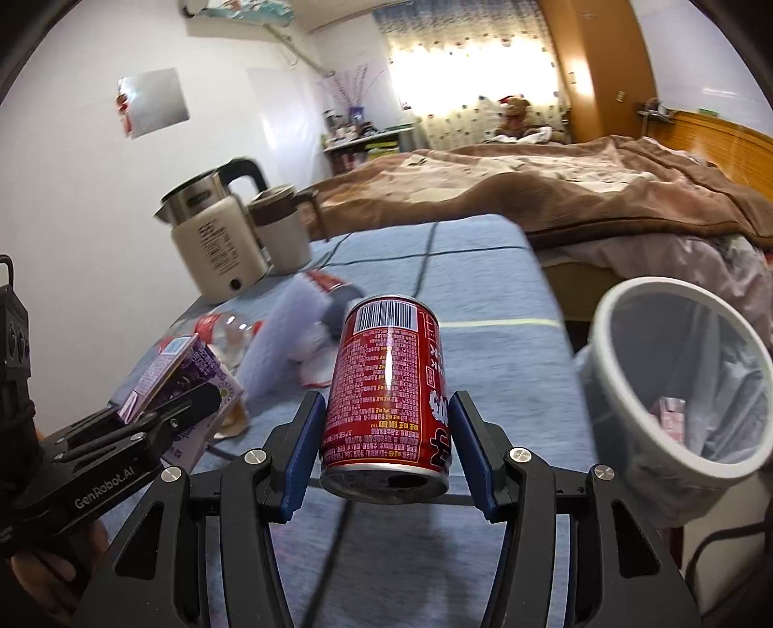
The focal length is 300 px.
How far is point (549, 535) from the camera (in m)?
0.045
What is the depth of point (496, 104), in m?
1.903
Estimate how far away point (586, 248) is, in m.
0.477
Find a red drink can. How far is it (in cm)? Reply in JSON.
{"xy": [387, 396], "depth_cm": 9.8}
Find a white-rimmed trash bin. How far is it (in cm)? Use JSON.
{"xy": [609, 338], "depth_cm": 18.9}
